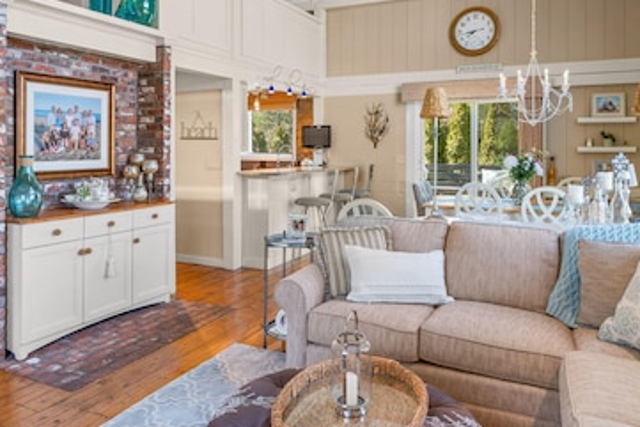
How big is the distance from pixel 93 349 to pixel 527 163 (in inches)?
143

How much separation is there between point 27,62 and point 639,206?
19.2 feet

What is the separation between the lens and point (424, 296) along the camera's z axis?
9.72 feet

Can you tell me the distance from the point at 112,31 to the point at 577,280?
3706mm

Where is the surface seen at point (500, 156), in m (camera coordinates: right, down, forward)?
(2.38, -0.77, 6.84)

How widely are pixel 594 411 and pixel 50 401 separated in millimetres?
2644

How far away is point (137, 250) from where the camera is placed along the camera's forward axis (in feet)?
13.9

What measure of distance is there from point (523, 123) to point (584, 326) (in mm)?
4352

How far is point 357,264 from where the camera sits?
10.0ft

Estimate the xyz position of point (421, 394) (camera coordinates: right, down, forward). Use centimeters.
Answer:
(36, 64, 196)

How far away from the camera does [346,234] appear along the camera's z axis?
3219 mm

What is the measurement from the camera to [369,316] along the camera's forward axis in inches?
109

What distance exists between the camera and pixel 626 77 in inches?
238

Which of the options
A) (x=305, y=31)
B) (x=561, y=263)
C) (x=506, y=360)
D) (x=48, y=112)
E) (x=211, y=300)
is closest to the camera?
(x=506, y=360)

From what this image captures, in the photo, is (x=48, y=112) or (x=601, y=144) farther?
(x=601, y=144)

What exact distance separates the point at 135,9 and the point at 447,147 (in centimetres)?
451

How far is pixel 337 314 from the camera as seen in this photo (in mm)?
2870

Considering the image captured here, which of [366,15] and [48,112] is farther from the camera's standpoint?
[366,15]

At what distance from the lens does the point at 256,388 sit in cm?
211

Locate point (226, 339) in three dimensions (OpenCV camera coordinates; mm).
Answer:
(-677, 884, 3815)

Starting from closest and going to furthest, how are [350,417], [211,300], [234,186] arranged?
1. [350,417]
2. [211,300]
3. [234,186]

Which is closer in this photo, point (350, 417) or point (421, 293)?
point (350, 417)

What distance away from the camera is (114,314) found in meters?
4.14
